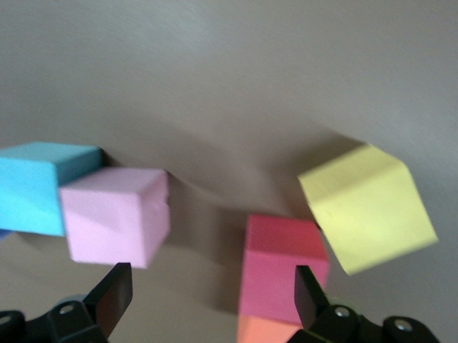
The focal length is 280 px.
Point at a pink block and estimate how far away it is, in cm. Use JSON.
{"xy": [117, 217], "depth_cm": 19.7}
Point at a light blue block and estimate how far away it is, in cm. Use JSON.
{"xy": [33, 168], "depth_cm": 19.4}
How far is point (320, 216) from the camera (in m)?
0.185
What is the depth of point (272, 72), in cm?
21.6
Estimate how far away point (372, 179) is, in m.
0.176
